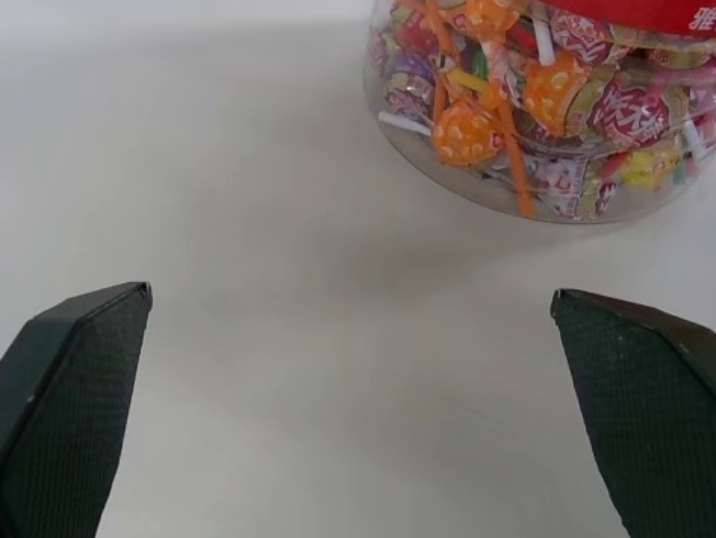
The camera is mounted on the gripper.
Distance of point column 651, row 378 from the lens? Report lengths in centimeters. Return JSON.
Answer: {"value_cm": 7.7}
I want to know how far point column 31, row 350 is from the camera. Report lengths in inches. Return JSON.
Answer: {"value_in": 2.6}
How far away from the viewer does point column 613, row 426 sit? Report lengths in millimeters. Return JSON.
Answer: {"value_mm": 84}
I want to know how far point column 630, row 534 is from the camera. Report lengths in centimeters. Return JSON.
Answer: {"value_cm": 8.1}
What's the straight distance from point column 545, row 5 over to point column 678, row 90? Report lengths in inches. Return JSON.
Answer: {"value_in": 1.6}
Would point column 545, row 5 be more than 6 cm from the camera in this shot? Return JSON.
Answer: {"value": true}
